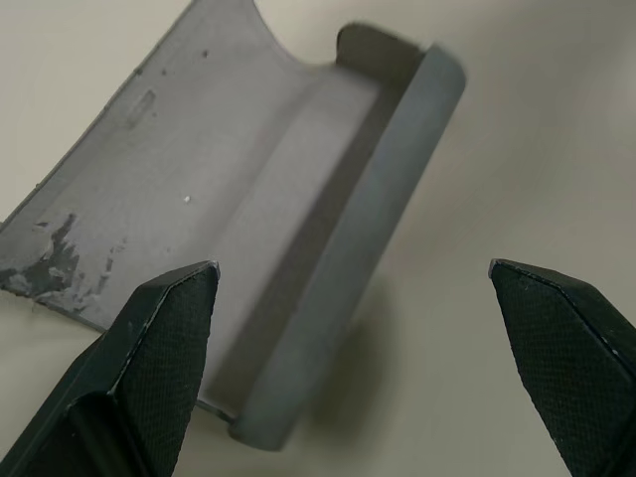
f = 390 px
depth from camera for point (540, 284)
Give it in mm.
80 mm

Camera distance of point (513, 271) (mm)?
90 mm

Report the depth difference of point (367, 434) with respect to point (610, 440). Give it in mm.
60 mm

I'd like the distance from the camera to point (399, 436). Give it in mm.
118 mm

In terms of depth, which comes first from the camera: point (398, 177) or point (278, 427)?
point (278, 427)

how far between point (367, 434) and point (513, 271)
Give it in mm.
68 mm

